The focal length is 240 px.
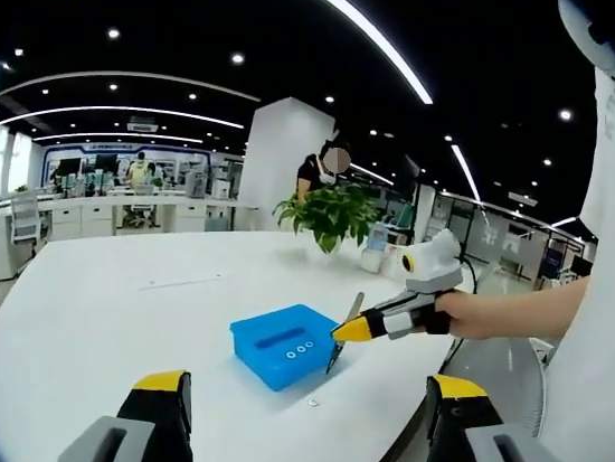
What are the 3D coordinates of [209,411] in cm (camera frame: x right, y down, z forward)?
(-12.3, 21.5, 20.7)

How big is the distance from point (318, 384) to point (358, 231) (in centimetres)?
68.6

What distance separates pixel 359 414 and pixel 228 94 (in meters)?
4.53

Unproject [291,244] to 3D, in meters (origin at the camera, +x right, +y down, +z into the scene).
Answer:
(-0.082, 0.068, 1.200)

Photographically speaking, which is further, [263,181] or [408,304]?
[263,181]

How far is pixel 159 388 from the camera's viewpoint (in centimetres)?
6.6

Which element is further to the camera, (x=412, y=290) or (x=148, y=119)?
(x=148, y=119)

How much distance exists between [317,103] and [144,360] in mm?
3885

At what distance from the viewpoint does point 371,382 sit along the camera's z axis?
313 mm

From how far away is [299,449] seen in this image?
178mm

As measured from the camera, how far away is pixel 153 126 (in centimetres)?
446.5

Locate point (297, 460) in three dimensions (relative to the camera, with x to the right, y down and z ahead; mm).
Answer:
(-12, 241, 161)

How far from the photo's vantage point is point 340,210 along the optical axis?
2.827ft

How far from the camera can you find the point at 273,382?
0.26m

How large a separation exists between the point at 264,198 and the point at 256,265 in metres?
2.73

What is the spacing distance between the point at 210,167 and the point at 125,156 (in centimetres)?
233.7

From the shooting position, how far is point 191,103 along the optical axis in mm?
3815

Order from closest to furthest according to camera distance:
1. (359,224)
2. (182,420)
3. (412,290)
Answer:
(182,420) < (412,290) < (359,224)

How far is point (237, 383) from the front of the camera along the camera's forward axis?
269 millimetres

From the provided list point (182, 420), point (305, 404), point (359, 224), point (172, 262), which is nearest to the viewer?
point (182, 420)

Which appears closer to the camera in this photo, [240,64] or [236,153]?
[240,64]

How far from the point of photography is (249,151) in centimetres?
378.8

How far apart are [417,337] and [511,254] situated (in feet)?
19.64
